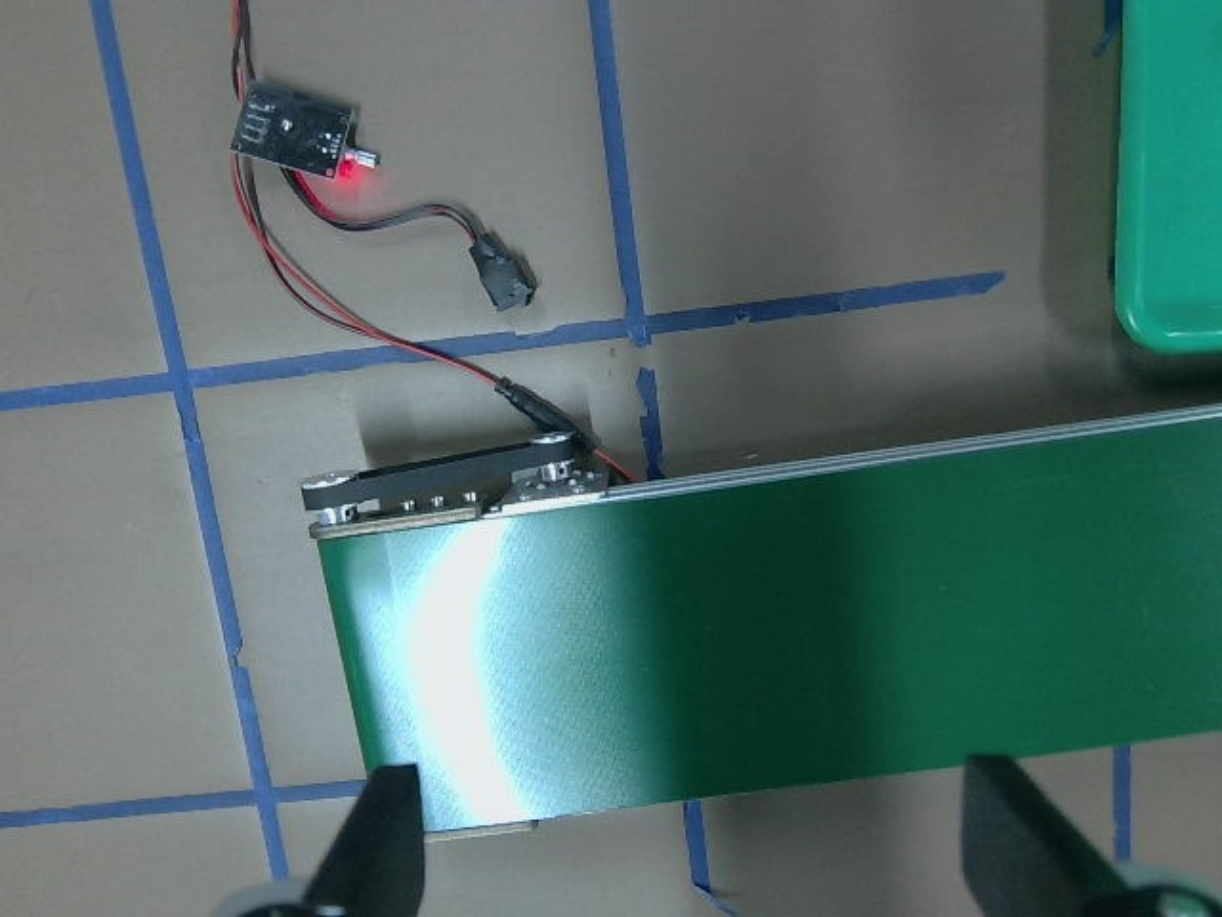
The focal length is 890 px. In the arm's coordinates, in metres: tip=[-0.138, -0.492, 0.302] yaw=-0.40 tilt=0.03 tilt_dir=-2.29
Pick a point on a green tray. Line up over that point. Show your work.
Green tray: at (1169, 220)
Where the gripper would land: (653, 515)
Offset right in the image: about 0.258 m
Offset up in the image: about 0.131 m
Image right, in the arm's axes = (cos(yaw), sin(yaw)) = (cos(-0.40), sin(-0.40)) = (0.921, -0.389)
Image up, in the arm's axes = (-sin(yaw), cos(yaw)) = (0.389, 0.921)
Move = offset right * image right + offset up * image up = 0.258 * (0.921, -0.389) + 0.131 * (0.389, 0.921) = (0.289, 0.020) m
New position = tip + move = (-0.138, -0.492) + (0.289, 0.020) = (0.151, -0.472) m
Length of the move = sqrt(0.289^2 + 0.020^2) = 0.290 m
Lined up already (within 0.02 m)? 0.290 >= 0.02, so no
